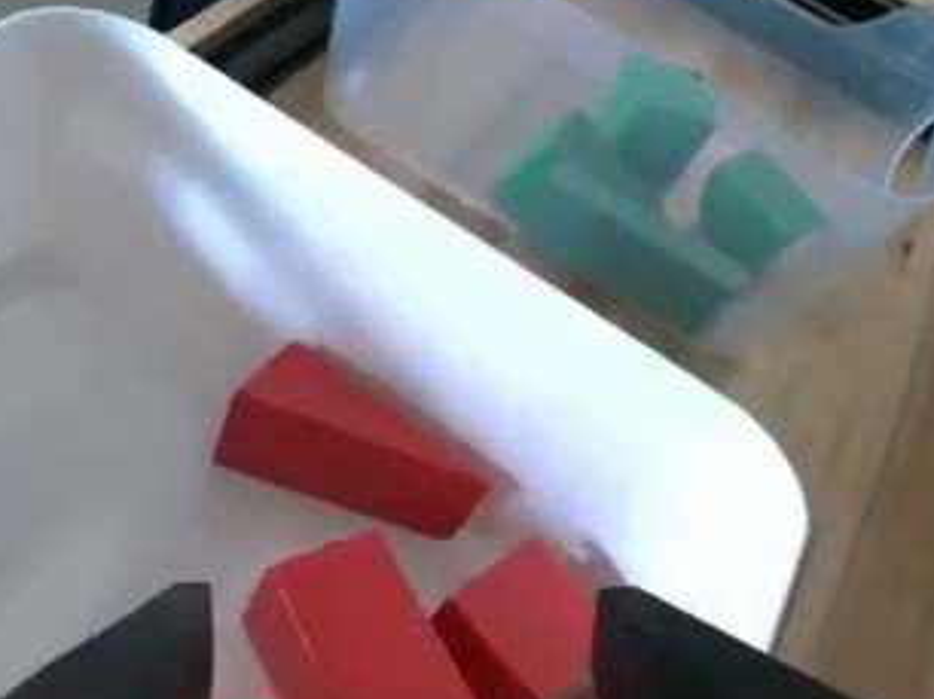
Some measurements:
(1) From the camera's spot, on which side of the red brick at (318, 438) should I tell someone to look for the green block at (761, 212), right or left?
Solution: right
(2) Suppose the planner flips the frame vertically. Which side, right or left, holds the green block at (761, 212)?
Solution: right
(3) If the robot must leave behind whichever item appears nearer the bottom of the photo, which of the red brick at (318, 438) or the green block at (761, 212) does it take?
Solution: the green block
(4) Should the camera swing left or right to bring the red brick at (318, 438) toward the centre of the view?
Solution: left
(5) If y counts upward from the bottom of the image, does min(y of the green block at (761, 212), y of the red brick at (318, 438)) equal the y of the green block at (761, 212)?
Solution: no
